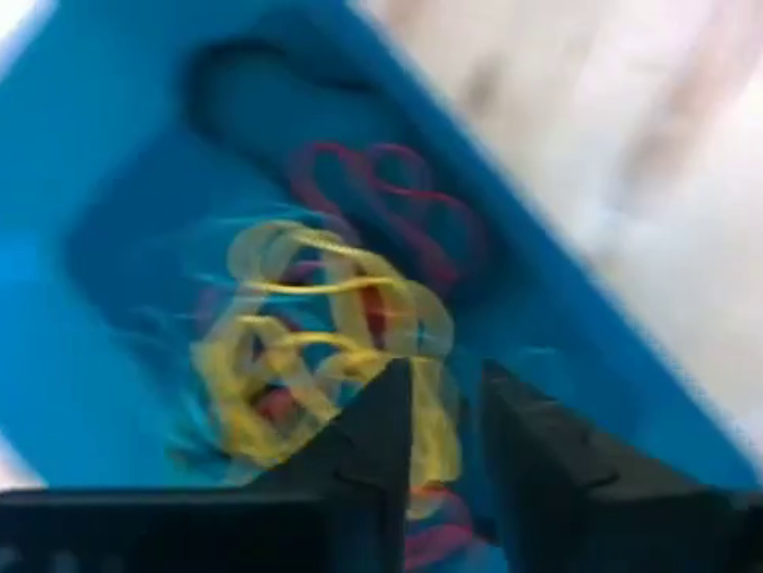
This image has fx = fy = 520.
If I want the jaws centered on the teal-blue bin at pixel (77, 174) vertically in the wrist view, how far up or down do I go?
Answer:
up: 2.7 centimeters
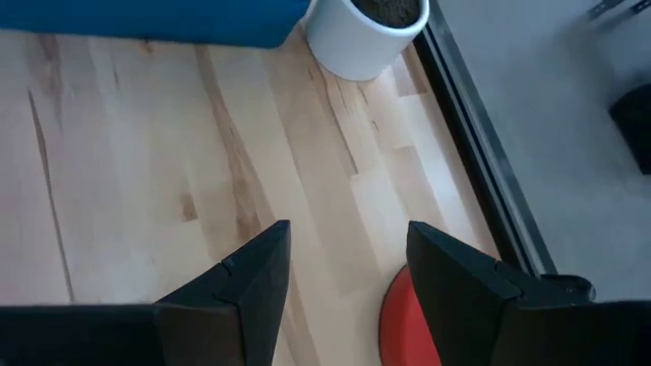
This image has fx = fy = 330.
If I want the jaws centered on the white plant pot at pixel (356, 46) vertically in the wrist view, how far up or down do I go?
Answer:
up: 6.6 centimeters
